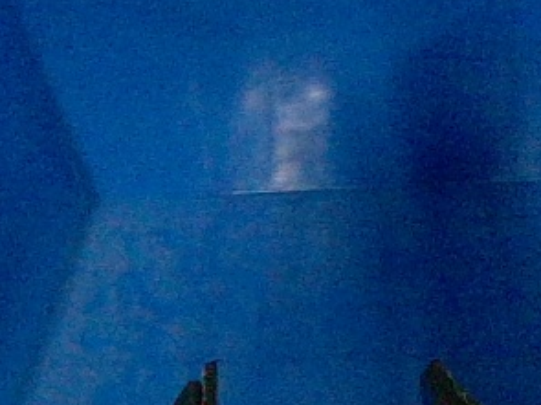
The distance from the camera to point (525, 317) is 14.2 inches.
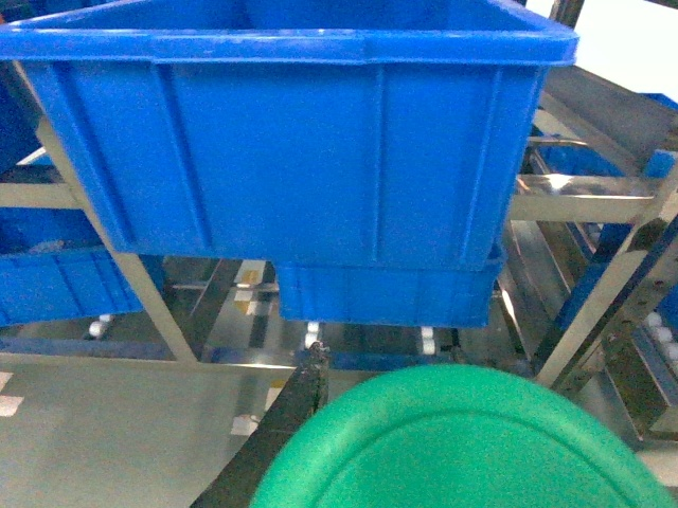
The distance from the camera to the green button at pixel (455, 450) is 3.0 inches.
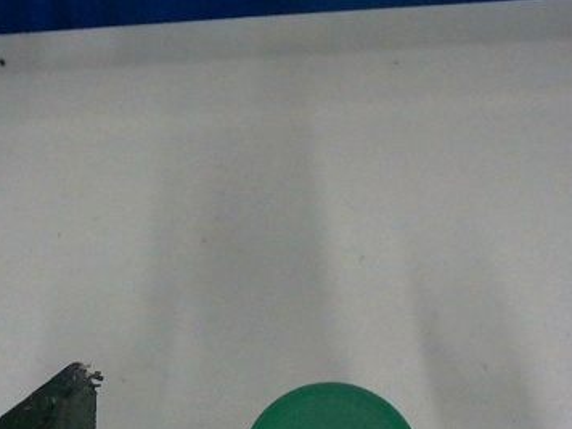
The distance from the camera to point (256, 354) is 9.1 inches.
